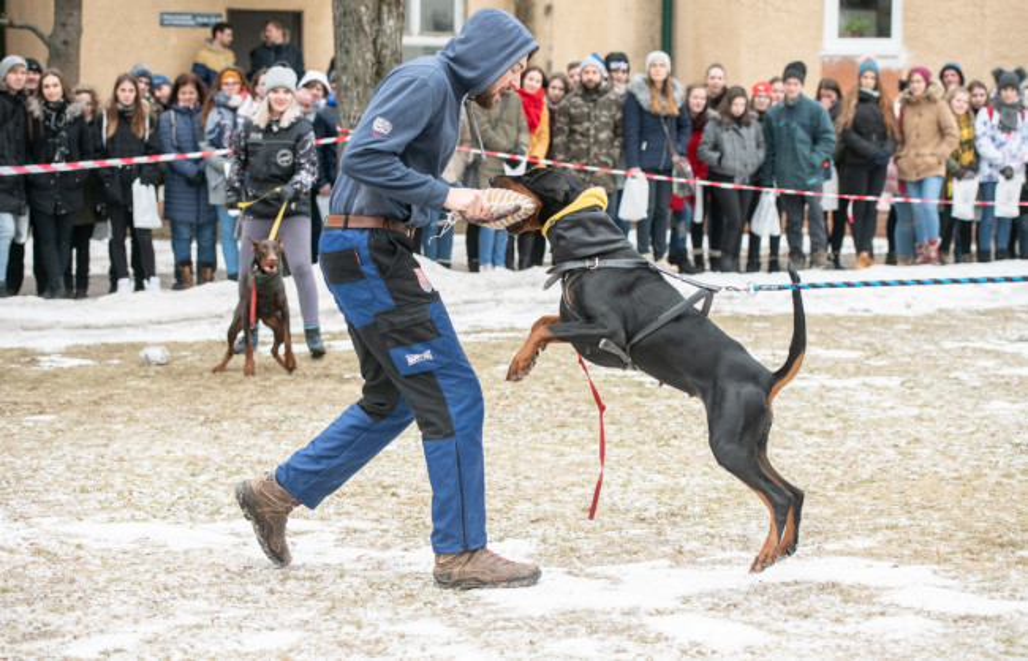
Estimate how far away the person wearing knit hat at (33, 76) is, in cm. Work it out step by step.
Edges: (32, 58), (32, 95)
Real size ≈ 30.0 cm
Size in pixels = 95 − 58 = 37 px
Focal length ≈ 1440 px
Distance = focal length × real size / size in pixels = 1440 × 30.0 / 37 = 1167.6 cm
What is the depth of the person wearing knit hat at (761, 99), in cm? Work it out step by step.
Edges: (761, 80), (761, 113)
Real size ≈ 31.8 cm
Size in pixels = 113 − 80 = 33 px
Distance = focal length × real size / size in pixels = 1440 × 31.8 / 33 = 1387.6 cm
